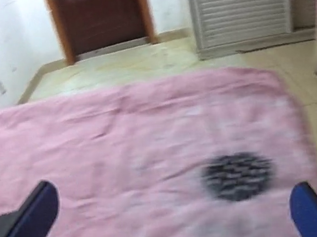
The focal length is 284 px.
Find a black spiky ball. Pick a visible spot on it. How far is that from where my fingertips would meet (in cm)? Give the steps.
Where the fingertips would meet: pixel (175, 187), depth ≈ 12.9 cm
Black spiky ball: pixel (238, 175), depth ≈ 20.7 cm
Forward = object depth - fingertip depth = 20.7 - 12.9 = 7.8 cm
Right of the fingertips ≈ 4.8 cm
Down from the fingertips ≈ 1.4 cm
Straight-line distance = √(forward² + right² + down²) = √(7.8² + 4.8² + 1.4²) = 9.3 cm
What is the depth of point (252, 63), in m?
1.948
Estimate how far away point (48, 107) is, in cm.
34.5
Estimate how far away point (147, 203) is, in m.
0.202
